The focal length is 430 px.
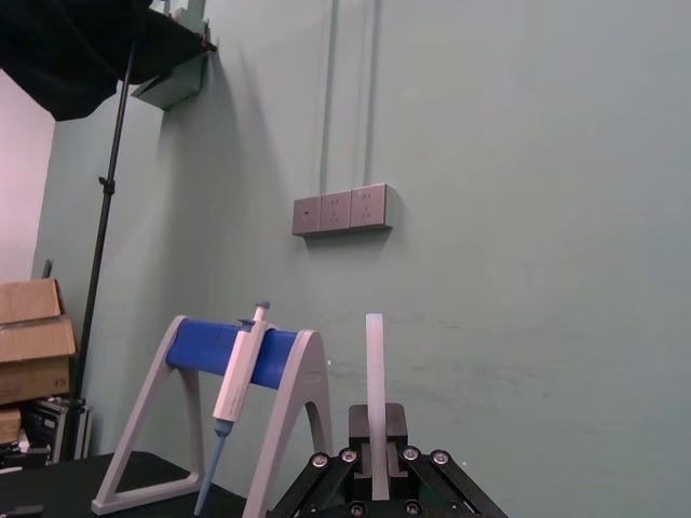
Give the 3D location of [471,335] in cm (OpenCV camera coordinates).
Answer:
(21.6, 12.3, 75.4)

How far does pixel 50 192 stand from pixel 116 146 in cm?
152.6

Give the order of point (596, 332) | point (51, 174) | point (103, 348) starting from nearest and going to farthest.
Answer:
point (596, 332), point (103, 348), point (51, 174)

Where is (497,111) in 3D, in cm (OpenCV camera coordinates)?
(27.4, -28.7, 78.6)

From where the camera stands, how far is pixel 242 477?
1.05 metres

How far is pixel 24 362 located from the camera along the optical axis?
61.28 inches

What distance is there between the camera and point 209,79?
1.41 m

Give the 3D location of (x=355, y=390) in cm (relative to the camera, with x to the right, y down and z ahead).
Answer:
(1.2, 25.9, 88.5)

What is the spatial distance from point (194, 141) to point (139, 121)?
46.4cm

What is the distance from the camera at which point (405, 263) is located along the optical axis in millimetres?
857

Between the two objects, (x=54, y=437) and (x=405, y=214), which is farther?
(x=54, y=437)

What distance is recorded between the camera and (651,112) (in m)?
0.64

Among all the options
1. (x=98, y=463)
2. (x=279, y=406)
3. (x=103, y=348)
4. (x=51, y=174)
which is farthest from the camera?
(x=51, y=174)

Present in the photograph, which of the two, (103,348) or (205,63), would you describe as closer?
(205,63)

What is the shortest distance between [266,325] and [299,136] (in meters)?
0.71

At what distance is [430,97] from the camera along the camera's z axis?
87.7cm

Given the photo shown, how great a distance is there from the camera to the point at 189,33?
1242 millimetres

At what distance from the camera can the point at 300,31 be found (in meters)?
1.16

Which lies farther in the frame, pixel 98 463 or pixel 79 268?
pixel 79 268

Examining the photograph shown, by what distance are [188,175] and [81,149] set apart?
1085mm

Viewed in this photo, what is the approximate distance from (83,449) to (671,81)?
6.399 feet

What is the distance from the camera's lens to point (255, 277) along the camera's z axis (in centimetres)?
112.9

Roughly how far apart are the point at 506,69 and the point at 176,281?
1113mm
